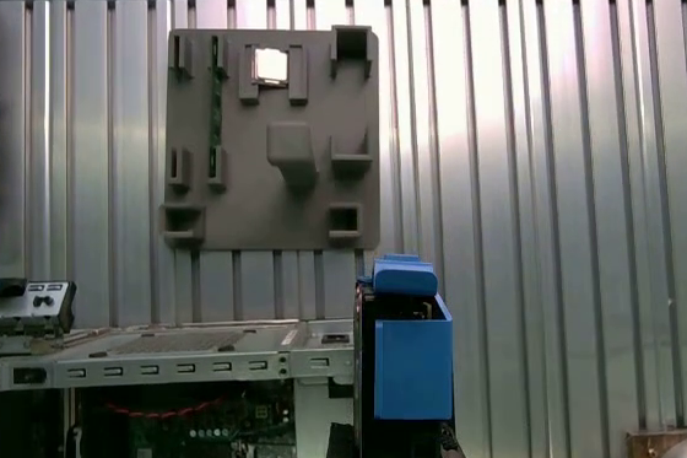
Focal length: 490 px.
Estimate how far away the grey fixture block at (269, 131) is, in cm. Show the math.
Physical size ≈ 21.3 cm
Edge pixels: (268, 31), (271, 248)
Size in pixels = √((271 − 268)² + (248 − 31)²) = 217 px
Distance = focal length × physical size ÷ size in pixels = 490 × 21.3 ÷ 217 = 48.1 cm
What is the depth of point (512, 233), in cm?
48.2
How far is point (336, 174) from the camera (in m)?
0.471
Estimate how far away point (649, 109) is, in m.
0.498
